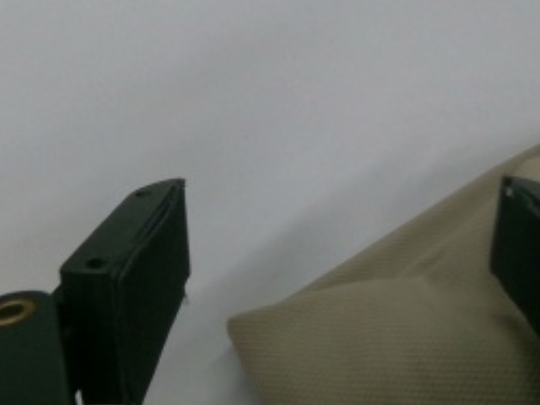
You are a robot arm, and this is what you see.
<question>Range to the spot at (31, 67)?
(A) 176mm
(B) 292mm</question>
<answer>(A) 176mm</answer>
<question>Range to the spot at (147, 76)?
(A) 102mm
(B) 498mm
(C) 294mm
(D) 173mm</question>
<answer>(D) 173mm</answer>
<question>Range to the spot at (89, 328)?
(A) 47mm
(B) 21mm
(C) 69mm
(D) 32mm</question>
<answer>(C) 69mm</answer>
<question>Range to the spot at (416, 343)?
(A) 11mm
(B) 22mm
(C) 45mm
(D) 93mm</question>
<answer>(D) 93mm</answer>
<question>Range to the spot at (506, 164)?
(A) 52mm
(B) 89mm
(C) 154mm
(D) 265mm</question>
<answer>(C) 154mm</answer>
